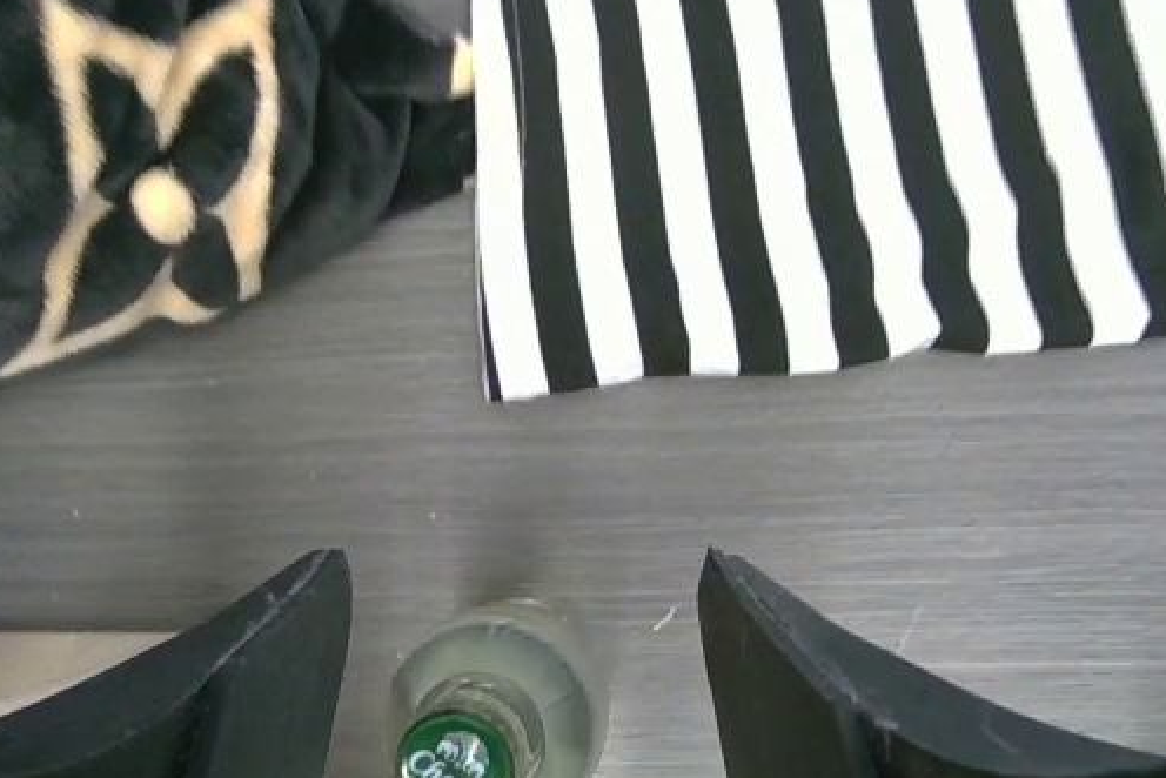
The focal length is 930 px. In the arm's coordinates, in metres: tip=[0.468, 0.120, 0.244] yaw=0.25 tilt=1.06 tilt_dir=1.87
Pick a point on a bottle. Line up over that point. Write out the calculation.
Bottle: pixel (497, 699)
Going straight down, the gripper lands at: (579, 608)
Offset right in the image ≈ -0.014 m
Offset up in the image ≈ -0.025 m
Image right, in the arm's axes = (cos(yaw), sin(yaw)) = (cos(0.25), sin(0.25)) = (0.969, 0.247)
Image up, in the arm's axes = (-sin(yaw), cos(yaw)) = (-0.247, 0.969)
Move = offset right × image right + offset up × image up = -0.014 × (0.969, 0.247) + (-0.025) × (-0.247, 0.969) = (-0.007, -0.028) m
Goal = tip + move = (0.468, 0.120) + (-0.007, -0.028) = (0.461, 0.092) m
Length of the move = √((-0.007)² + (-0.028)²) = 0.029 m
Lined up already (within 0.02 m)? 0.029 ≥ 0.02, so no
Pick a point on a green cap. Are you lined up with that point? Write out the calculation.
Green cap: pixel (457, 769)
Going straight down, the gripper lands at: (579, 608)
Offset right in the image ≈ -0.020 m
Offset up in the image ≈ -0.039 m
Image right, in the arm's axes = (cos(yaw), sin(yaw)) = (cos(0.25), sin(0.25)) = (0.969, 0.247)
Image up, in the arm's axes = (-sin(yaw), cos(yaw)) = (-0.247, 0.969)
Move = offset right × image right + offset up × image up = -0.020 × (0.969, 0.247) + (-0.039) × (-0.247, 0.969) = (-0.010, -0.043) m
Goal = tip + move = (0.468, 0.120) + (-0.010, -0.043) = (0.458, 0.077) m
Length of the move = √((-0.010)² + (-0.043)²) = 0.044 m
Lined up (within 0.02 m)? 0.044 ≥ 0.02, so no
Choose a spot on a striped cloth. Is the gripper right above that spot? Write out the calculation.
Striped cloth: pixel (795, 139)
Going straight down, the gripper lands at: (579, 608)
Offset right in the image ≈ 0.089 m
Offset up in the image ≈ 0.185 m
Image right, in the arm's axes = (cos(yaw), sin(yaw)) = (cos(0.25), sin(0.25)) = (0.969, 0.247)
Image up, in the arm's axes = (-sin(yaw), cos(yaw)) = (-0.247, 0.969)
Move = offset right × image right + offset up × image up = 0.089 × (0.969, 0.247) + 0.185 × (-0.247, 0.969) = (0.041, 0.201) m
Goal = tip + move = (0.468, 0.120) + (0.041, 0.201) = (0.509, 0.321) m
Length of the move = √(0.041² + 0.201²) = 0.205 m
Lined up (within 0.02 m)? 0.205 ≥ 0.02, so no
